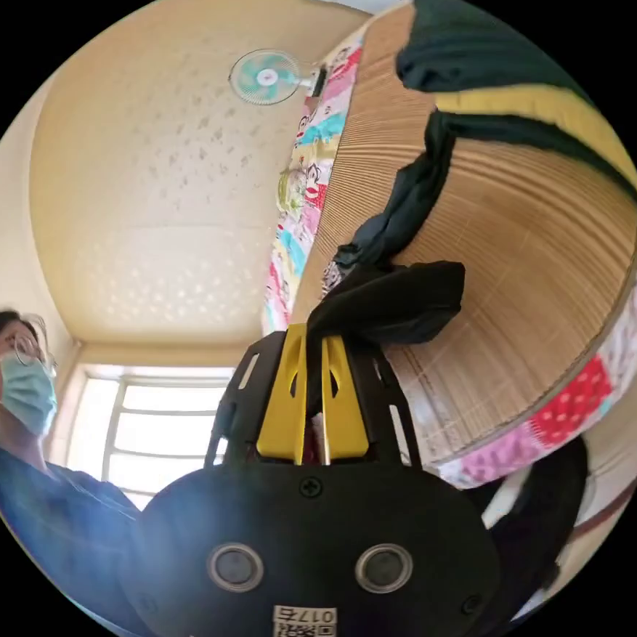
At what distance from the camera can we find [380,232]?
0.411 metres

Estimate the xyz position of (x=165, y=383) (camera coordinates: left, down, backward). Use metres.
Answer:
(1.838, 0.757, -1.941)

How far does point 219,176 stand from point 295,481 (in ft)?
5.503

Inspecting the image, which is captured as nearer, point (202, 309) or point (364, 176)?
point (364, 176)

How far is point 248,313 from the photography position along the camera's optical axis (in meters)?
2.108

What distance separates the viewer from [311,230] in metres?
0.906

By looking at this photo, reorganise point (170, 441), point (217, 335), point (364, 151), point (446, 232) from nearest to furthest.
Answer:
point (446, 232) → point (364, 151) → point (170, 441) → point (217, 335)

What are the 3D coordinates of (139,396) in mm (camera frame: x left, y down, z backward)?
(2098, 897, -1708)

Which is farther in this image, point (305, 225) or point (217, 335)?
point (217, 335)

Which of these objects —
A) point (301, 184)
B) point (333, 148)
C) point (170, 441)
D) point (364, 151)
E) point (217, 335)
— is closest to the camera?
point (364, 151)

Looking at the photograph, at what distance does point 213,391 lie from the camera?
6.852ft

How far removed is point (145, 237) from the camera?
1.224m

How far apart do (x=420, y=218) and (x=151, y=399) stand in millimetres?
2773

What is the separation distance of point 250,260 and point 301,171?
0.942 m

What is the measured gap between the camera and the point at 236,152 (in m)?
1.063

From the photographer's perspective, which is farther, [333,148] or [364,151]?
[333,148]

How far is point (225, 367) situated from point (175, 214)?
162.6cm

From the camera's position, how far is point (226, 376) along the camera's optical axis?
2.208 meters

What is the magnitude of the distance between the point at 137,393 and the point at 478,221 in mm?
2996

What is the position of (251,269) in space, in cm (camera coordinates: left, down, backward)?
(60.4, -45.3, -176.2)

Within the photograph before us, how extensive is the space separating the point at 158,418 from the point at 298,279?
213.7 centimetres

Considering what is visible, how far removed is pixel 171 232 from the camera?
128.7 centimetres

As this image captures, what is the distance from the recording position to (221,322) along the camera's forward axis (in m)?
2.090
